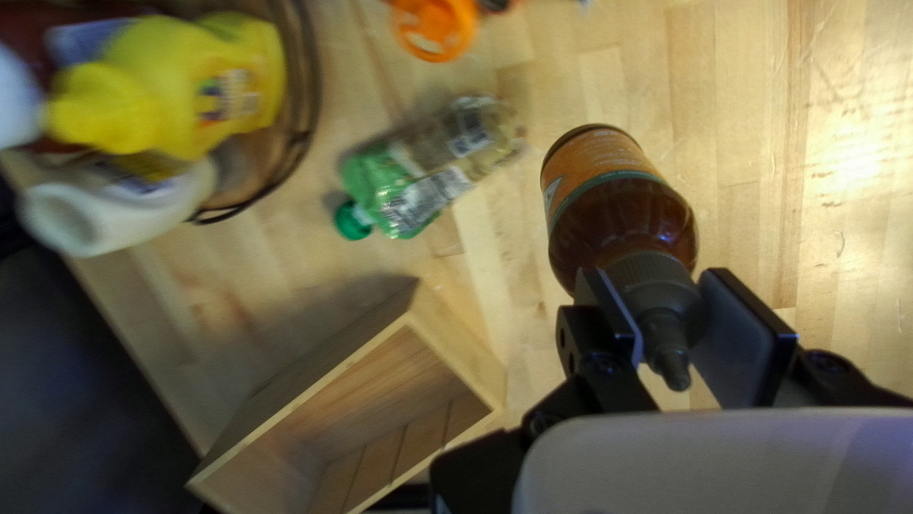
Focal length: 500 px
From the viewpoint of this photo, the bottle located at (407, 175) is 37.4 centimetres away.
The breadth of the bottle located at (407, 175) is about 6.3 centimetres.
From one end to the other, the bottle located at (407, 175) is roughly 15.7 centimetres.
